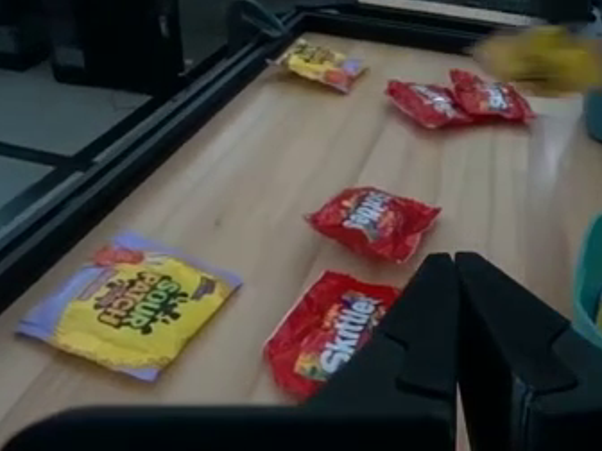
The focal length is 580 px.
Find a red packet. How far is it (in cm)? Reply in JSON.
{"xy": [373, 221], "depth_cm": 32.8}
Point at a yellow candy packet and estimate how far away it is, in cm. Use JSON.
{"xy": [122, 317], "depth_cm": 26.5}
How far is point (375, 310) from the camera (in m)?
0.28
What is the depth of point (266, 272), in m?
0.31
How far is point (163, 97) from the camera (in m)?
2.31
